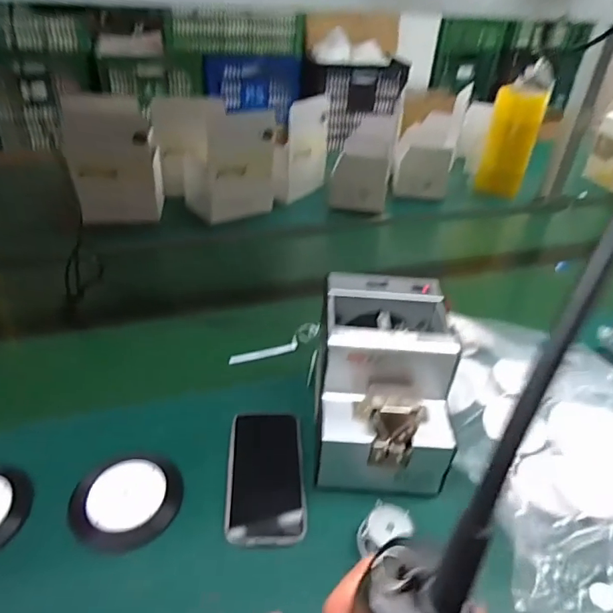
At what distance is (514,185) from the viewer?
1180mm

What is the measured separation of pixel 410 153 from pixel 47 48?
1.898 m

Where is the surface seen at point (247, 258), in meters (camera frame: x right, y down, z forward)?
(-0.123, -0.101, 1.018)

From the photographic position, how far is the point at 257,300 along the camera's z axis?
1045 millimetres

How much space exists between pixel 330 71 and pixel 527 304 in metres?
1.502

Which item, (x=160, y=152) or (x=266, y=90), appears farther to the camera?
(x=266, y=90)

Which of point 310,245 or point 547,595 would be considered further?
point 310,245

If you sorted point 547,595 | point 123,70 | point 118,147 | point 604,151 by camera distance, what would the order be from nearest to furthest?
point 547,595 < point 118,147 < point 604,151 < point 123,70

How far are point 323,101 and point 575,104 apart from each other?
536mm

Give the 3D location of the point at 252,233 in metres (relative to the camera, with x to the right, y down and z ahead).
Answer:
(-0.114, -0.154, 1.022)

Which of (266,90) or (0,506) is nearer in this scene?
(0,506)

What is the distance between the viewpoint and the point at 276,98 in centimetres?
246.4

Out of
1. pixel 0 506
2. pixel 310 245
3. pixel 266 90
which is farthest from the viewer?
pixel 266 90

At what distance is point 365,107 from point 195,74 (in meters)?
0.806

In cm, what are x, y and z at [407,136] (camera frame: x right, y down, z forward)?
(25.1, -42.3, 120.5)

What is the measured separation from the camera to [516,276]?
120.4cm

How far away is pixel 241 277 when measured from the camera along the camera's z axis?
3.327ft

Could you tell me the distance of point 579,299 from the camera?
12.6 centimetres

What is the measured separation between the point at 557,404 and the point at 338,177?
59.9 cm

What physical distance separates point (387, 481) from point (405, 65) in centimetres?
231.8

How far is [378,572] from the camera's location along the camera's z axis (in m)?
0.163

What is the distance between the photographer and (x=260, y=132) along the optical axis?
92.0 cm

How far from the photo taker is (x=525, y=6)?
0.456 meters
